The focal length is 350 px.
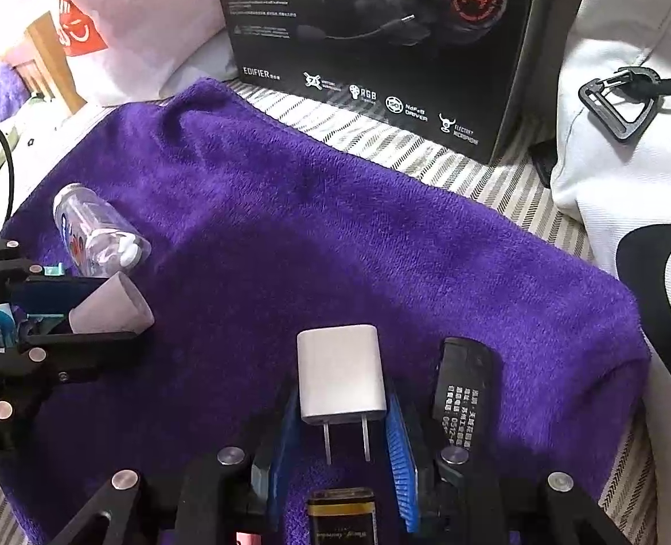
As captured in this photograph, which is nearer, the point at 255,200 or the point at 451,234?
the point at 451,234

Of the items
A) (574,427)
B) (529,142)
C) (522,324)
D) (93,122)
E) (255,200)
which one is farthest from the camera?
(93,122)

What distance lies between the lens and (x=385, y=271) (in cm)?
14.7

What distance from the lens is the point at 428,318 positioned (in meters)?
0.14

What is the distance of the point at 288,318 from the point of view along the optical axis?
0.467ft

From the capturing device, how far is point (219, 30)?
0.22 metres

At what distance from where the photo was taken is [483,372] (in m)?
0.11

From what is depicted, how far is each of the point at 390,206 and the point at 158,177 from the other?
0.15 m

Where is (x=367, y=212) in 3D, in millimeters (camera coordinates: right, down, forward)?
(14, -25, 147)

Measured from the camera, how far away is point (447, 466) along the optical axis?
0.230 feet

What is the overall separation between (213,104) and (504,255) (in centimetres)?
17.3

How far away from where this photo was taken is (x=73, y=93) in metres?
0.57

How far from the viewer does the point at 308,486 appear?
0.11 m

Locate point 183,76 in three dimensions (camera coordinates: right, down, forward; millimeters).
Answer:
(-129, -169, 246)

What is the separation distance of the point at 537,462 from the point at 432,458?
5.6 centimetres

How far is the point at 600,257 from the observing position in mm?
117

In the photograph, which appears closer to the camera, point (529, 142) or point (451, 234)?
point (451, 234)

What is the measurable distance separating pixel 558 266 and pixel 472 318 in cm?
4.0

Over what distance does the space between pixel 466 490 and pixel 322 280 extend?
104 mm

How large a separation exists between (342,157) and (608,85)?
123mm

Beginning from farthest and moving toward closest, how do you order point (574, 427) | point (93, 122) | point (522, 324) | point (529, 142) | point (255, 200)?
point (93, 122) → point (529, 142) → point (255, 200) → point (522, 324) → point (574, 427)

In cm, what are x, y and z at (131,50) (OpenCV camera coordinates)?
(-16.0, -17.8, 20.1)

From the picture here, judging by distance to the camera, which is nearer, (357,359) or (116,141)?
(357,359)
